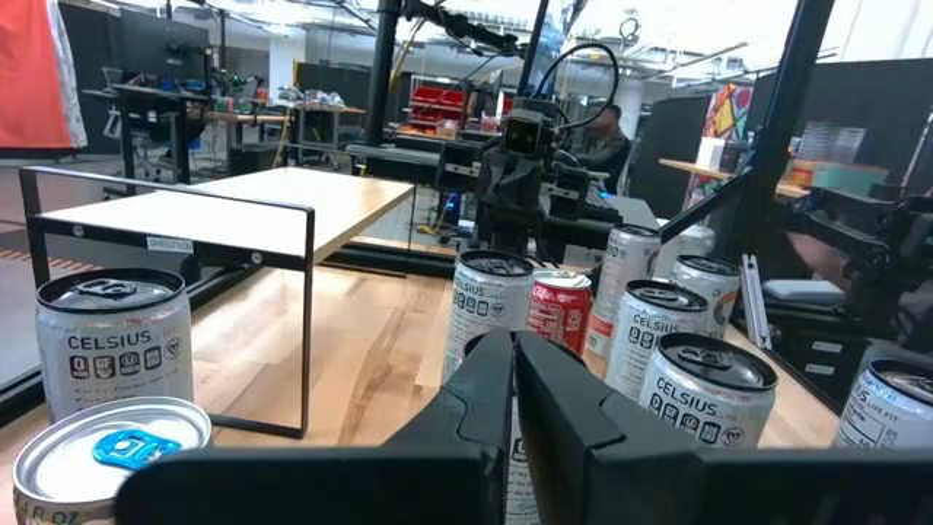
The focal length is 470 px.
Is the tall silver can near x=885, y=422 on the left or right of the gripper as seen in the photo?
right

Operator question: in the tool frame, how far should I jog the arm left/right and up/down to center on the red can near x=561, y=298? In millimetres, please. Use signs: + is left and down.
(-67, +109)

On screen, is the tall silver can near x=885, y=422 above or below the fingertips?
below

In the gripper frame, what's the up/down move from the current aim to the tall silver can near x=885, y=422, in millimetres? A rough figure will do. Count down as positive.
+91

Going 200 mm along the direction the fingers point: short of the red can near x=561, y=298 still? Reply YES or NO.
YES

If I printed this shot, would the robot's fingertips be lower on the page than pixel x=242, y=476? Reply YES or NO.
NO

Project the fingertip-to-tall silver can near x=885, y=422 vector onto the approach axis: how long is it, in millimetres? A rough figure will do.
90

